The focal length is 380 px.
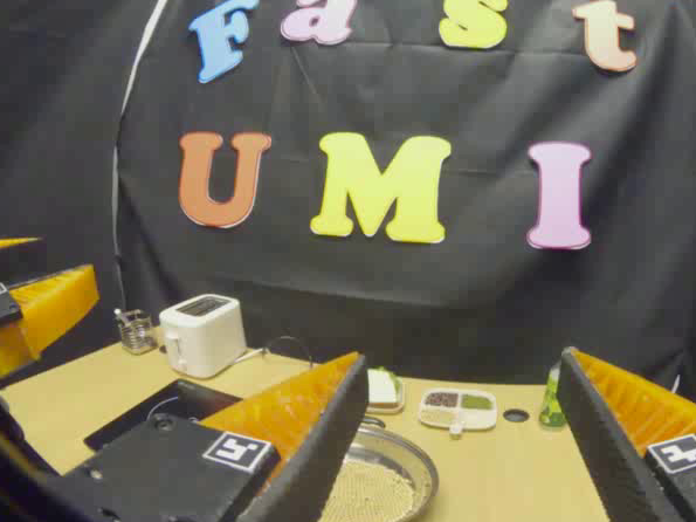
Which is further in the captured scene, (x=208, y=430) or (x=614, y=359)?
(x=614, y=359)

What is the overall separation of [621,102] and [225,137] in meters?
1.135

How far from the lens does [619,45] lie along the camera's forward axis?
27.84 inches

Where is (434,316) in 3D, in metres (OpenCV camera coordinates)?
(0.221, 0.169, 0.968)

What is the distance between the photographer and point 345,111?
0.996 m

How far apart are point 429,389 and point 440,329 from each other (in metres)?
0.222

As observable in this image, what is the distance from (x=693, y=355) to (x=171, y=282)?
1.536 meters

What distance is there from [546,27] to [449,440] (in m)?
1.227

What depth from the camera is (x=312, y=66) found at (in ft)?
3.282

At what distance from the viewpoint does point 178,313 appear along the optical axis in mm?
797

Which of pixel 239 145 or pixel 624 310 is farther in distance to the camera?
pixel 239 145

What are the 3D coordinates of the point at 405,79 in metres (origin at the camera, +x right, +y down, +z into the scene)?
(0.134, -0.574, 0.938)

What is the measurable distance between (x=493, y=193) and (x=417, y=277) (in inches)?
12.51

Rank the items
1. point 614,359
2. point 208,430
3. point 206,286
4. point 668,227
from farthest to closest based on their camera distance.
1. point 206,286
2. point 614,359
3. point 668,227
4. point 208,430

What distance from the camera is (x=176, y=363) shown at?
30.95 inches

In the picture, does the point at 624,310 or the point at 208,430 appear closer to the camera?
the point at 208,430

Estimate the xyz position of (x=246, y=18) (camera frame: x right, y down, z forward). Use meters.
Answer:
(-0.415, -0.866, 0.988)

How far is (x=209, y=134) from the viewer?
103.6cm

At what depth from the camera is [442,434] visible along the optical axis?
2.096 ft

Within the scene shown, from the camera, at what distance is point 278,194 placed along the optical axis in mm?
1036

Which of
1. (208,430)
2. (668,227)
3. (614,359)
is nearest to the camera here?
(208,430)

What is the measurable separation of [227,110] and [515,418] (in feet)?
3.822

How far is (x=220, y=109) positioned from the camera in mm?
1021
